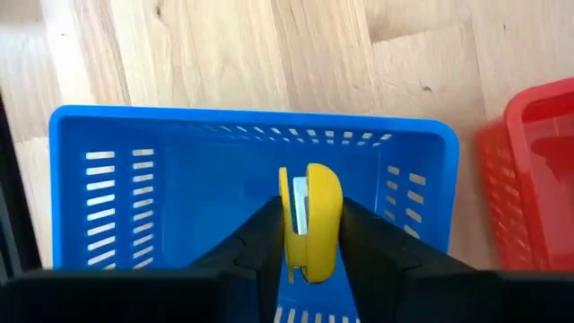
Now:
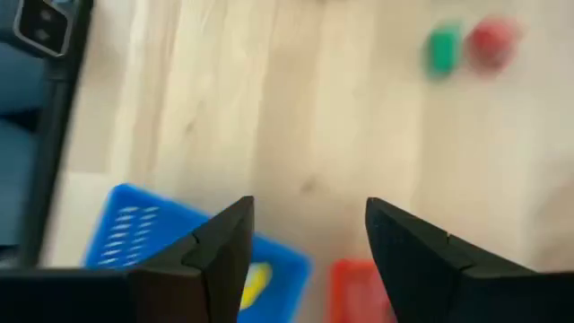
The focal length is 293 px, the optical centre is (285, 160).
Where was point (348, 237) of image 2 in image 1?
[476, 84]
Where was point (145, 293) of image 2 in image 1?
on the gripper
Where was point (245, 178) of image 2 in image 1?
[270, 52]
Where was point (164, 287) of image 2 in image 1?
on the gripper
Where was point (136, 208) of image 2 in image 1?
[113, 150]
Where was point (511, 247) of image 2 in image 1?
out of view
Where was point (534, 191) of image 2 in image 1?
out of view
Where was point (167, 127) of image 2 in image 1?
[125, 24]
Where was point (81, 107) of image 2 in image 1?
out of view
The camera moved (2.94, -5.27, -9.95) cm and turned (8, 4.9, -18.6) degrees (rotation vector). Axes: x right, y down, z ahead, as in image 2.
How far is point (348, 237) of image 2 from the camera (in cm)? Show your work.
Match in image 1: (476, 84)
Lens distortion: small
Corrected for the turn = (476, 84) rotated by (-8, -4.9, 18.6) degrees = (447, 185)
Shift in x = 447 - 348 = 99 px
Pixels from centre = 447 - 285 = 162 px
Depth = (focal length * move right - pixels from centre * move ahead) / shift = (293 * 2.94 - 162 * (-9.95)) / 99 = (861.42 - (-1611.9)) / 99 = 2473.32 / 99 = 25.0 cm
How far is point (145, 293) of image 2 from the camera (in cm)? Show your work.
Match in image 1: it moves with the camera, so can't triangulate
Estimated depth ~ 3.8 cm
